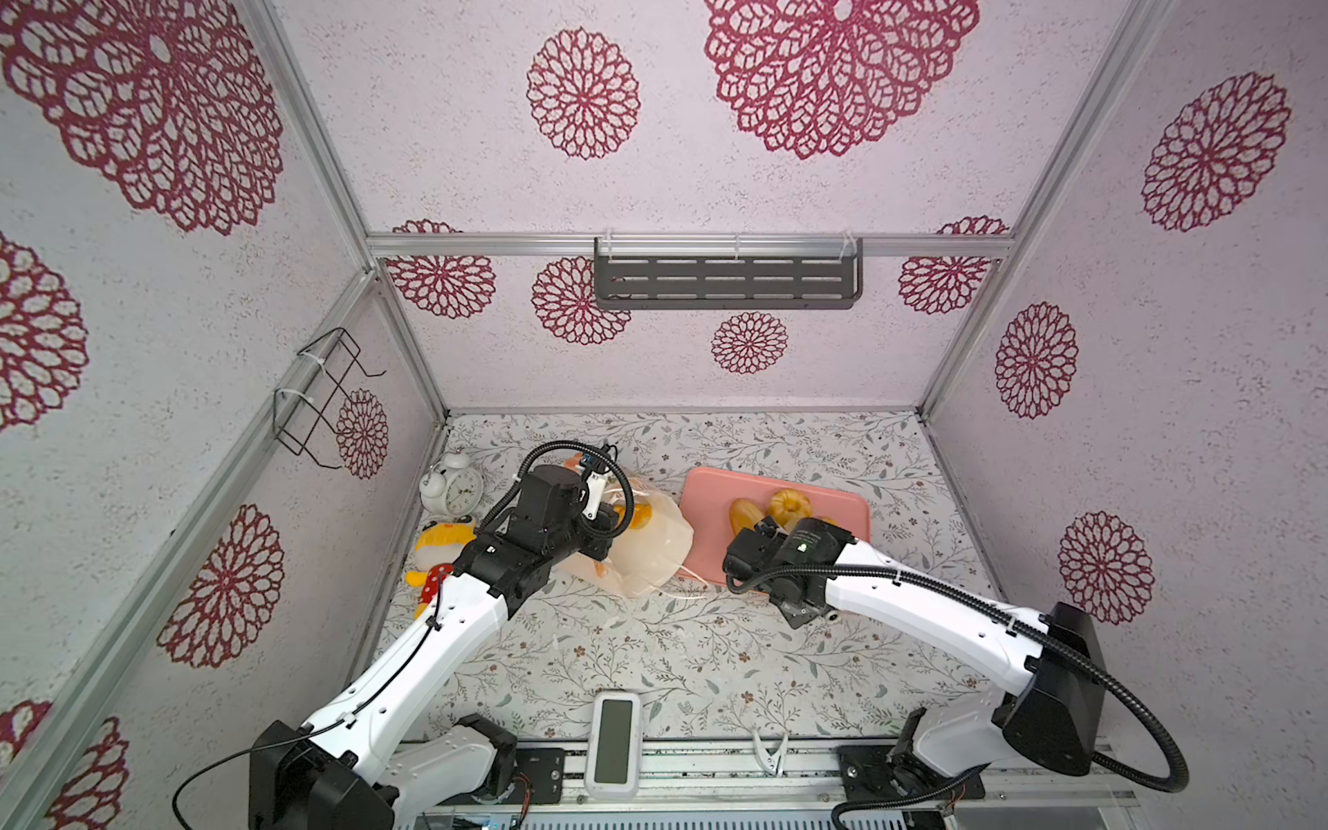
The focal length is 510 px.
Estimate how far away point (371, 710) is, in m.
0.423
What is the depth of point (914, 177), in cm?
87.5
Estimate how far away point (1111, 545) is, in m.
0.784
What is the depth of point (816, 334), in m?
1.136
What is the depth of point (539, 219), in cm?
92.8
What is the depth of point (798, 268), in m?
0.955
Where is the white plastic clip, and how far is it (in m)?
(772, 764), 0.753 m
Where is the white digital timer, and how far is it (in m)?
(613, 769), 0.724 m
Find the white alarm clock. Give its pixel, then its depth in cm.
(455, 489), 99.9 cm
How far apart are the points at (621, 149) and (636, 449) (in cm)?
58.3
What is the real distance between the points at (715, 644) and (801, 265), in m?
0.706
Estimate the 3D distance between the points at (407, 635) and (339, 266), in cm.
73.6
